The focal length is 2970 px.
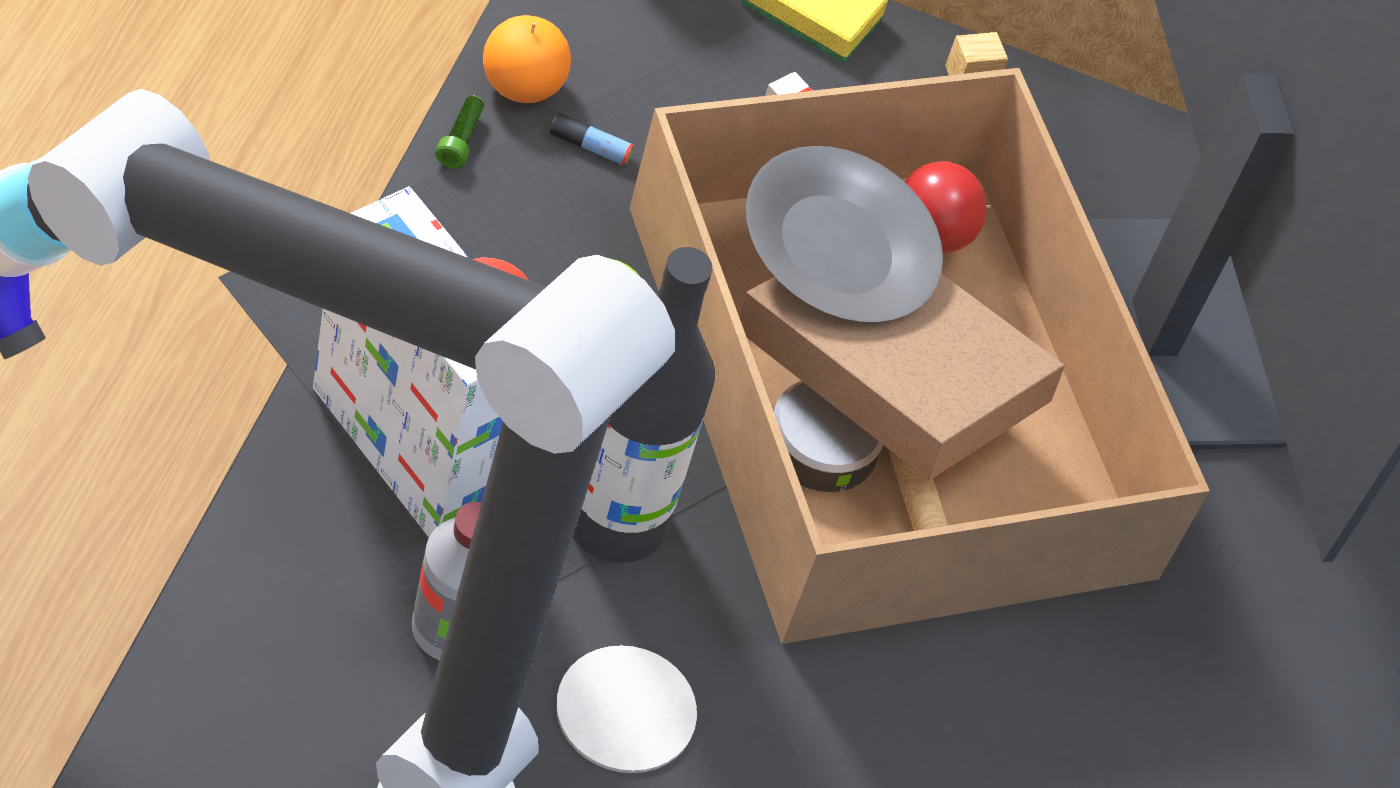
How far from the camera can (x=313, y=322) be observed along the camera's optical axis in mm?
2206

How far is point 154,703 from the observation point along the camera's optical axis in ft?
6.568

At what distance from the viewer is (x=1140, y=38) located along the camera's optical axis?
264.7 cm

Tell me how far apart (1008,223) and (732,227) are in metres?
0.223

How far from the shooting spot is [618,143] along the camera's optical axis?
2336 millimetres

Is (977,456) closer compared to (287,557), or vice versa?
(287,557)

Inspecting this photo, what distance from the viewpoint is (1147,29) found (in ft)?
8.648

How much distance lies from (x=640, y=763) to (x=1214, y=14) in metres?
0.722

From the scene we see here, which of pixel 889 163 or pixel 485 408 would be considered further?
pixel 889 163

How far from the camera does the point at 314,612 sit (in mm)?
2065

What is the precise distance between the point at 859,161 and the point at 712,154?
11.7cm

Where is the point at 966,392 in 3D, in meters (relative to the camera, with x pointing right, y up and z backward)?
(0.193, 0.001, -2.149)

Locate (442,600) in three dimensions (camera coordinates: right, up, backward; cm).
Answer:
(-17.3, -13.9, -200.0)

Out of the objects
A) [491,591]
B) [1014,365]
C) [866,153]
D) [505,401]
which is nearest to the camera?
[505,401]

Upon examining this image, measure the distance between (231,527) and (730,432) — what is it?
0.365 meters

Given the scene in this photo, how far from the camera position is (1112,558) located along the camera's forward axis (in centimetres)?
215.7

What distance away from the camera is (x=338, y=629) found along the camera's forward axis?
6.759 feet
